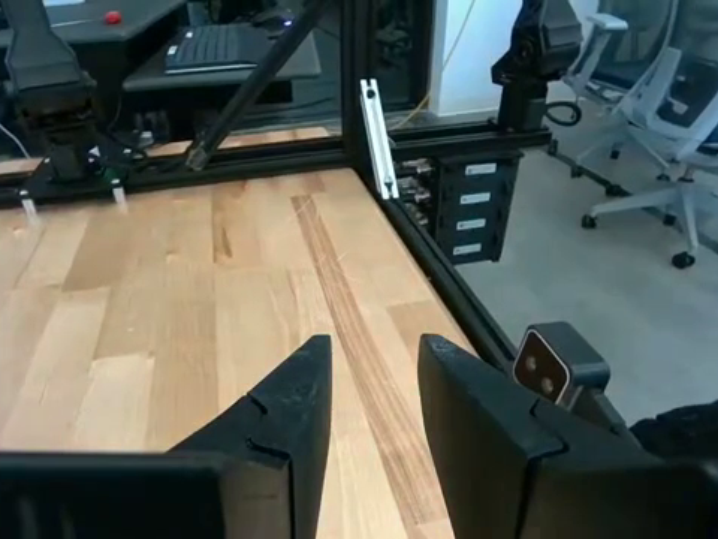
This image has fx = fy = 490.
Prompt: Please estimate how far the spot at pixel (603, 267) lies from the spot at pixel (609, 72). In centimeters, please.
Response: 125 cm

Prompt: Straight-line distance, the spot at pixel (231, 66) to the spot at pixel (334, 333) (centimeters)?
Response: 66 cm

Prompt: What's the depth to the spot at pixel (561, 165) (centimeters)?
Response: 294 cm

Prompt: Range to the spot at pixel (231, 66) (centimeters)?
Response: 85 cm

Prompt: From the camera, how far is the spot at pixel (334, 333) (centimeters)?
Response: 39 cm

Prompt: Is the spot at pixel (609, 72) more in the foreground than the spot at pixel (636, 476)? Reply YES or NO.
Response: NO

